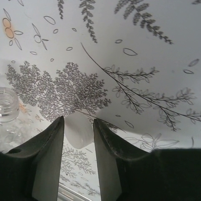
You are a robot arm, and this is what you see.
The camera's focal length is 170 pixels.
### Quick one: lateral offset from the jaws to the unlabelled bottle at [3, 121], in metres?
left 0.073 metres

